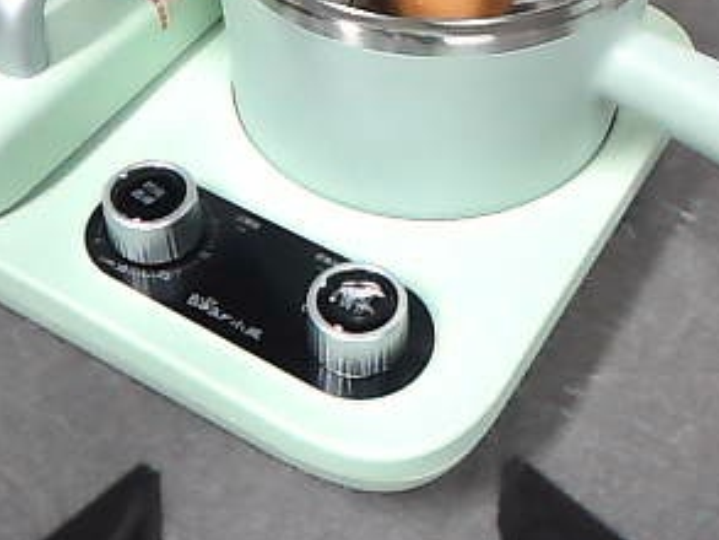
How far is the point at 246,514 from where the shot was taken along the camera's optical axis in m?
0.384

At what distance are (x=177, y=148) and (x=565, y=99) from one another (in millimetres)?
147

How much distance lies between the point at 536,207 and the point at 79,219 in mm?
164

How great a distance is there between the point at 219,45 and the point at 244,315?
140 mm

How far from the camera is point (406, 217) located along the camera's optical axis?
0.395 meters

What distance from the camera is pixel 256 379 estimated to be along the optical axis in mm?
353

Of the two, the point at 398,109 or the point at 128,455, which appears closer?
the point at 398,109

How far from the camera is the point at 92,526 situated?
10.4 cm

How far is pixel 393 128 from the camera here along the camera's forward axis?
14.30 inches

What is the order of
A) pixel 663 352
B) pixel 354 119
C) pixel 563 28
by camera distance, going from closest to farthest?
pixel 563 28 → pixel 354 119 → pixel 663 352

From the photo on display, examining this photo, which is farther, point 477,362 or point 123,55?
point 123,55

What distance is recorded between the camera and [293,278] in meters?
0.377

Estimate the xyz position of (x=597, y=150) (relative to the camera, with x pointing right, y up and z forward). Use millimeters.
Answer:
(89, 45, 416)

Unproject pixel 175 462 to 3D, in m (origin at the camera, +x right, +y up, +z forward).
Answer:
(-0.066, -0.069, 0.396)

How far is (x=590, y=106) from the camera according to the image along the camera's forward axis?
0.379m

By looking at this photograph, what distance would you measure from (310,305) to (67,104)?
125 mm

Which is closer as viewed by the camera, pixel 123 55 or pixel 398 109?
pixel 398 109

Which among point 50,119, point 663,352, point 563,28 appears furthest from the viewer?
point 663,352

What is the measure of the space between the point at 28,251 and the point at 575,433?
0.206 m

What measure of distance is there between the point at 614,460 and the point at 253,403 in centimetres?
13.6

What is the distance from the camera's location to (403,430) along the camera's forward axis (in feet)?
1.126

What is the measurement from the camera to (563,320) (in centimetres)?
43.5

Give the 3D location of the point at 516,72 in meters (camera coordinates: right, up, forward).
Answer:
(0.049, 0.062, 0.346)
